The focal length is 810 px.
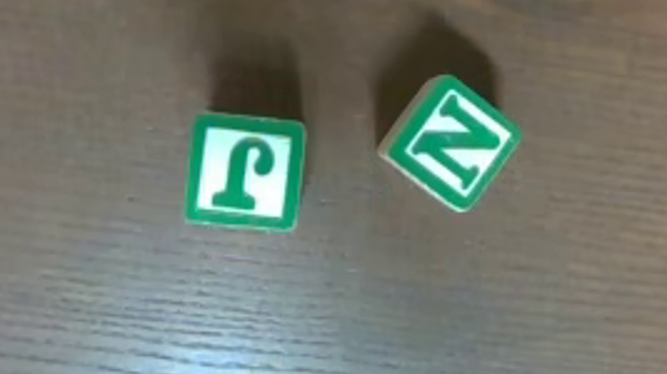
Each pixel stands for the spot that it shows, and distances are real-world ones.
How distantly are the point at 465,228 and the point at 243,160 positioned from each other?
0.077m

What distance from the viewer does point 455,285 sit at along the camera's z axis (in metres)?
0.261

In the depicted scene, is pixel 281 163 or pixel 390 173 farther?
pixel 390 173

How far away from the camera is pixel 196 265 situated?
259 mm

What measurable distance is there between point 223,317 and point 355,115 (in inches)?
2.95

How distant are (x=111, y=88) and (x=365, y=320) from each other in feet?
0.346

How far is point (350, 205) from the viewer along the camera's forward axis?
258 millimetres

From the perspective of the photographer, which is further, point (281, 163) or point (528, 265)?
point (528, 265)

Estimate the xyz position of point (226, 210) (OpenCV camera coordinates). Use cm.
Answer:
(-2.8, 0.6, 22.7)

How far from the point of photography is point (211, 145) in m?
0.225

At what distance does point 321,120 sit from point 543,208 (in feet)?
0.253

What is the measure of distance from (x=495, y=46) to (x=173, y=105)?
0.102 meters

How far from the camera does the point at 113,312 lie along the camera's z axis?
0.259 metres

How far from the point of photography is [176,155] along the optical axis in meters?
0.257

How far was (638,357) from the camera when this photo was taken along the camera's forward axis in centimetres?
26.3

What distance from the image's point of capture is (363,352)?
0.859 feet

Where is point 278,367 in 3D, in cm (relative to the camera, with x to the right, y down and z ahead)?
(-1.6, 5.7, 26.1)

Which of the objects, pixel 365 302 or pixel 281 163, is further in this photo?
pixel 365 302

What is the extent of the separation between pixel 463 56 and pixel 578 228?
6.8 centimetres

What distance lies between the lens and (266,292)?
0.852ft

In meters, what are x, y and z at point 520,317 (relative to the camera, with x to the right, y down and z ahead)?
(0.062, 0.043, 0.262)
